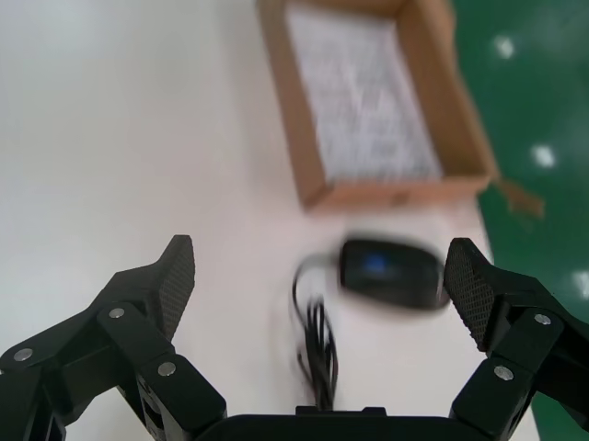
**Question:** camera to the point at (76, 236) distance pls
(Unit: cm)
**Answer:** around 28.2 cm

**Question:** The point at (30, 322) vs the point at (202, 228): is the first one farther from the camera? Write 1 for yes and 0 for no.
**Answer:** 0

**Question:** Estimate how far from the lens the point at (313, 223) is. (Unit: cm)
**Answer:** around 34.6 cm

**Question:** what is distance of the point at (100, 228) to the camera
(Unit: cm)
**Answer:** around 28.9 cm

**Question:** Depth of the point at (110, 175) from the viewer in cm?
**Answer:** around 30.5 cm

**Question:** What's the z-distance of the point at (442, 362) from the camera in cm?
**Answer:** around 34.0 cm

